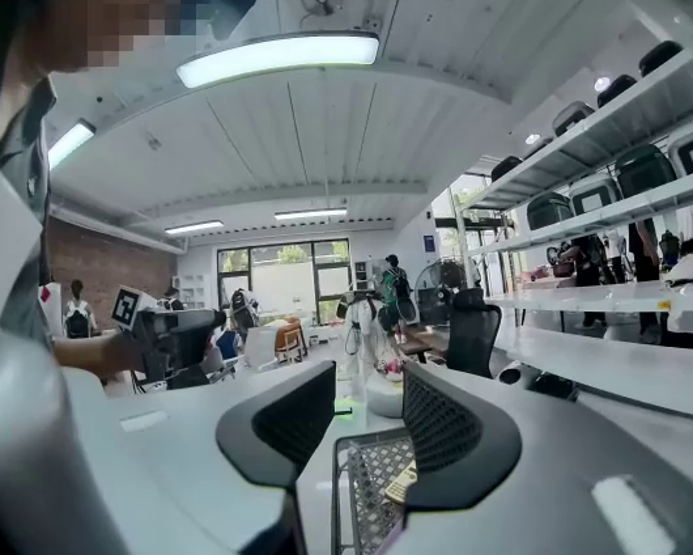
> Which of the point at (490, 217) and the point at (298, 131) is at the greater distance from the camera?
the point at (490, 217)
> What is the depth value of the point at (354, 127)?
1.76m
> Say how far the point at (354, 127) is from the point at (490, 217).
6.30m
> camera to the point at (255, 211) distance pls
3.73m
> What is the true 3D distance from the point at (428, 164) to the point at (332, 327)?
3.75m
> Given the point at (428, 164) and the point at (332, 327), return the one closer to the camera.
the point at (428, 164)
